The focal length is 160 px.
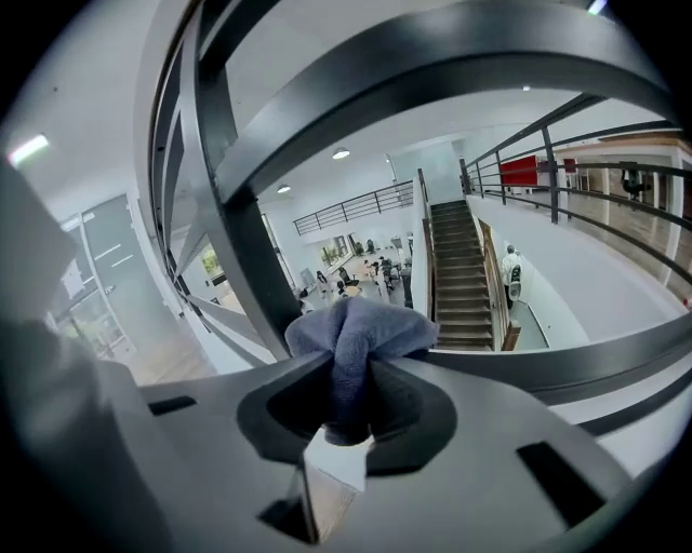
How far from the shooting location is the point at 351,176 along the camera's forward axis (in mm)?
5982

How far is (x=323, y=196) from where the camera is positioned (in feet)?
22.740

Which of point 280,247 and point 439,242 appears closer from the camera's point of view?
point 439,242

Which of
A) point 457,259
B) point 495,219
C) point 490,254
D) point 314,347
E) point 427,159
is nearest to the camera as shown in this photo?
point 314,347

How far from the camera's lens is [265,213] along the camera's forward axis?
7026 mm

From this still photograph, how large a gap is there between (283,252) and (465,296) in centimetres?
756.5

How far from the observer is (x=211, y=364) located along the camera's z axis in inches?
28.04

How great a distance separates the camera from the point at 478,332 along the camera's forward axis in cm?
271.5

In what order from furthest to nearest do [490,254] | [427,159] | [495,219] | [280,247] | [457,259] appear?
[280,247] > [427,159] > [457,259] > [490,254] > [495,219]

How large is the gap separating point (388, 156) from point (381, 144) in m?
0.773

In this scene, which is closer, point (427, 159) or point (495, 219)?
point (495, 219)

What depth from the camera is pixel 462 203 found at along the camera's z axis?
4.329 m

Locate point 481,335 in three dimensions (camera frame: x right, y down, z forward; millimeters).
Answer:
(2725, 1336, 2649)

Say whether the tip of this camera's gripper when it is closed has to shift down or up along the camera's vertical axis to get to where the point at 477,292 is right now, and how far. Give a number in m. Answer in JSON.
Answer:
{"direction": "down", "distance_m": 0.446}

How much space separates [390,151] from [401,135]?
0.686 m

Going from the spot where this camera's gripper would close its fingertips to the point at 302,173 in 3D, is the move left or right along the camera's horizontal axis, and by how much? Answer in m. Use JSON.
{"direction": "left", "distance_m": 2.034}

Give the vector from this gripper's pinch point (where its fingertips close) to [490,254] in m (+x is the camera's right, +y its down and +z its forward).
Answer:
(3.102, -0.398, 2.775)

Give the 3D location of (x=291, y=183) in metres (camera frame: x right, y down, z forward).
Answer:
(-2.665, -4.090, 6.877)

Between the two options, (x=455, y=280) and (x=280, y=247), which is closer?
(x=455, y=280)

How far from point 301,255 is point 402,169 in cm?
652.0

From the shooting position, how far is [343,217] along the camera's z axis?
22.619 feet

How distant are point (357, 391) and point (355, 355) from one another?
0.090 ft

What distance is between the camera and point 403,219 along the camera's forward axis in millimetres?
5707

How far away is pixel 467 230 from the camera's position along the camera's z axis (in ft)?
12.658

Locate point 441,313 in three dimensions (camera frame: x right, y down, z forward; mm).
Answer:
(2109, 988, 3321)

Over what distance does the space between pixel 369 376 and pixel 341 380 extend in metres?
0.019

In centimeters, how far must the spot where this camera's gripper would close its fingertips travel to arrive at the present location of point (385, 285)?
495.8
